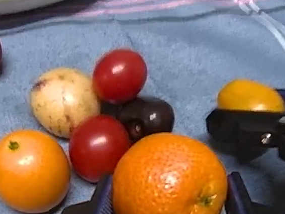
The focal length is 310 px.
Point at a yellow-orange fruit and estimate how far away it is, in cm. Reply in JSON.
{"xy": [249, 94], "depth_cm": 16.5}
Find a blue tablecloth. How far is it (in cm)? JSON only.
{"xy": [219, 31], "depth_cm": 26.2}
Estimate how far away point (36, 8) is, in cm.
23.1
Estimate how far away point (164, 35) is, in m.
0.241
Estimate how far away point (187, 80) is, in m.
0.214
